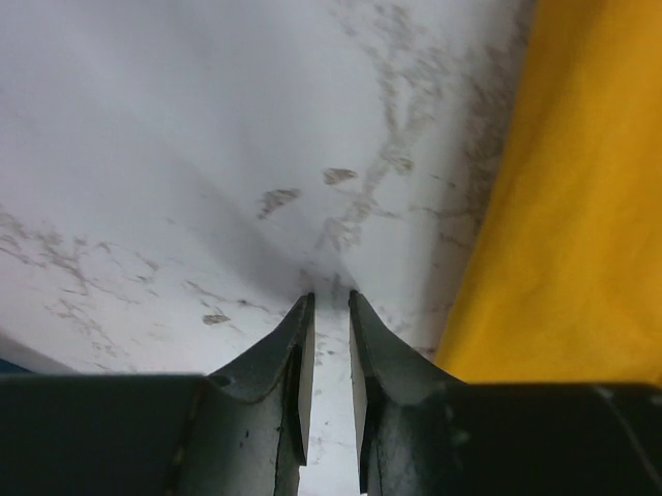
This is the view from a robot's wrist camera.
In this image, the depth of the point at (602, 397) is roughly 3 cm.
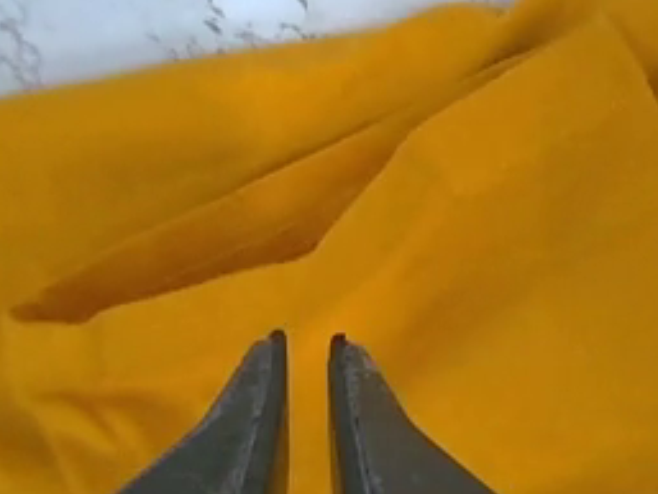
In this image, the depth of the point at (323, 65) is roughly 25 cm.
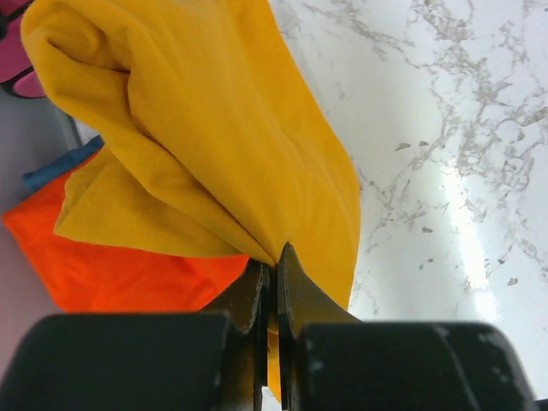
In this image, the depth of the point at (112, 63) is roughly 13 cm.
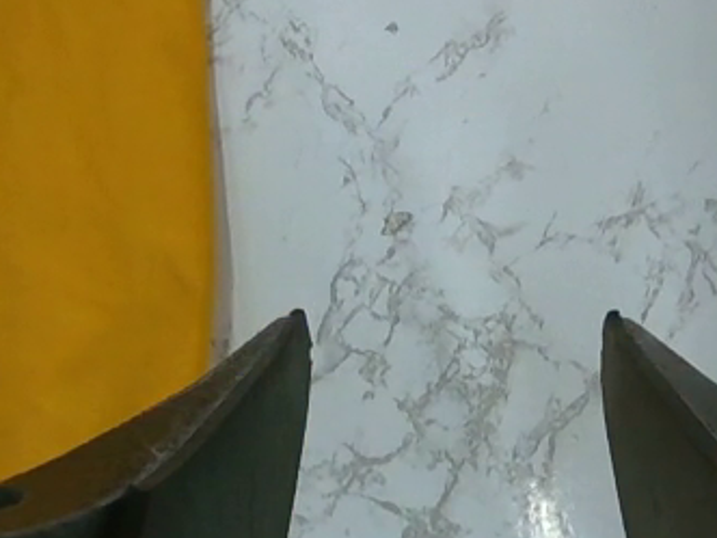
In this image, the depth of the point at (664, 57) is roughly 33 cm.
